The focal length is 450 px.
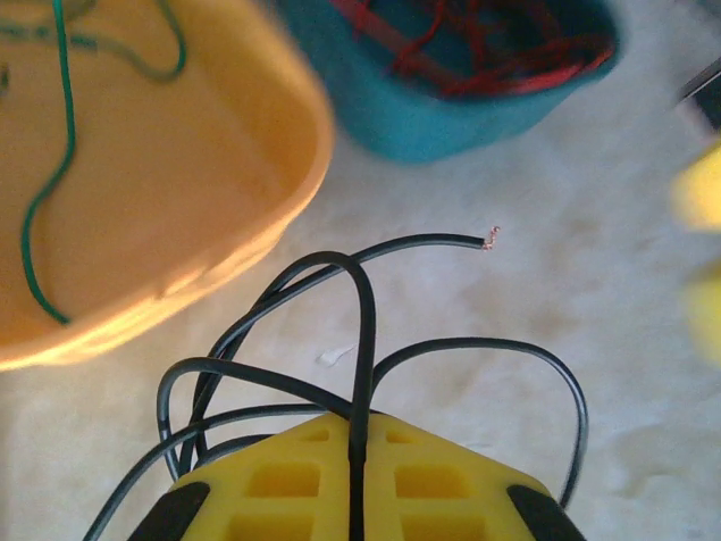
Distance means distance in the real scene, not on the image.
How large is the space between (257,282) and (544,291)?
15.3 cm

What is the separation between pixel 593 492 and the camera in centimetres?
21.2

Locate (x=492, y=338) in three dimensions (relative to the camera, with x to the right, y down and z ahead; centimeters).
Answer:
(6.7, 3.4, 22.7)

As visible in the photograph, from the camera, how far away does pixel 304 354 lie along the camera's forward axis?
0.663 ft

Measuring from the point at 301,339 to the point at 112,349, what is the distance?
0.259 feet

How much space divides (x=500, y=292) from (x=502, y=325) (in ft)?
0.059

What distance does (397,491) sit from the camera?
0.067m

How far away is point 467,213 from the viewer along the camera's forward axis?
0.823 feet

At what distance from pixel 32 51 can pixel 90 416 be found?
0.589ft

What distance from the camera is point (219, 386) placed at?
188 mm

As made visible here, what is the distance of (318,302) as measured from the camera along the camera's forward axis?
8.33 inches

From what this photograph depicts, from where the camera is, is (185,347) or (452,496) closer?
(452,496)

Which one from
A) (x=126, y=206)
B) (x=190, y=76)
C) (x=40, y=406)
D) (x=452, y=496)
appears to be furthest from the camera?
(x=190, y=76)

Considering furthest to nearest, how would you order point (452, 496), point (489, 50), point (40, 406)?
point (489, 50), point (40, 406), point (452, 496)

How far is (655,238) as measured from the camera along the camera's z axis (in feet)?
0.915

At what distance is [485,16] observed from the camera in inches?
11.83

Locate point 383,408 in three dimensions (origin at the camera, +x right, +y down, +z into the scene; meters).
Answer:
(0.010, 0.062, 0.202)

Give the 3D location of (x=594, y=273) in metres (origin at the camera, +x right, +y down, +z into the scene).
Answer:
(0.135, 0.002, 0.258)

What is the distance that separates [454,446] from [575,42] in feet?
0.837

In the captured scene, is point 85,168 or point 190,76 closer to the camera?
point 85,168

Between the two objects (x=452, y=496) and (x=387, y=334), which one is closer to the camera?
(x=452, y=496)

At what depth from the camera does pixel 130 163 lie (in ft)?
0.687

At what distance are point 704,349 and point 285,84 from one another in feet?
0.885
